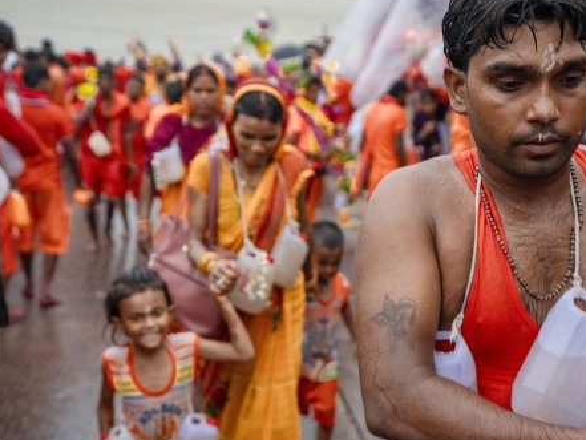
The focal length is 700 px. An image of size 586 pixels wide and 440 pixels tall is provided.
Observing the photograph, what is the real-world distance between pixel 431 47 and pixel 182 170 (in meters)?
3.37

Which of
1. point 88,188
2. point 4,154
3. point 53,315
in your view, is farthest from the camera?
point 88,188

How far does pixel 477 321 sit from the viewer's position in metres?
1.41

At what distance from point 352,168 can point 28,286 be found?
3982mm

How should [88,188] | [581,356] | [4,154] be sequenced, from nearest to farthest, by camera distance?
1. [581,356]
2. [4,154]
3. [88,188]

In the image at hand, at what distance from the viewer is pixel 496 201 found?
152 cm

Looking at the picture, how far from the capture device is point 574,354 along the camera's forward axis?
1.31 meters

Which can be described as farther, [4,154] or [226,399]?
[4,154]

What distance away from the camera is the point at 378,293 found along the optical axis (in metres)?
1.38

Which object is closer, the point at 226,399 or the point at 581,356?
the point at 581,356

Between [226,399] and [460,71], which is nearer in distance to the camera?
[460,71]

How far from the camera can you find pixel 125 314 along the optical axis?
8.78 ft

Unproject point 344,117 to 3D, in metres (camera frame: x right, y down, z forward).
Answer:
(0.65, -1.26, 8.76)

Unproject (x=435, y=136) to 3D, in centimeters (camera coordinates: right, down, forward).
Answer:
(155, -91, 759)

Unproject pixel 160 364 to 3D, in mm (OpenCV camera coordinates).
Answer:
(-508, 560, 2752)

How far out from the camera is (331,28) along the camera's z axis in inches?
1614

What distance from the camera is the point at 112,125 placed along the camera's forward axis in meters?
8.11

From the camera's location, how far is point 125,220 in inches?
331

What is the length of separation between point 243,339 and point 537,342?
1705mm

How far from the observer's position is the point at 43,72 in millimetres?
7218

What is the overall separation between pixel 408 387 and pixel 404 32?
227 inches

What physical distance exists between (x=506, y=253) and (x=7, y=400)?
3.99 meters

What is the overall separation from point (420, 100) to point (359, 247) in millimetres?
6285
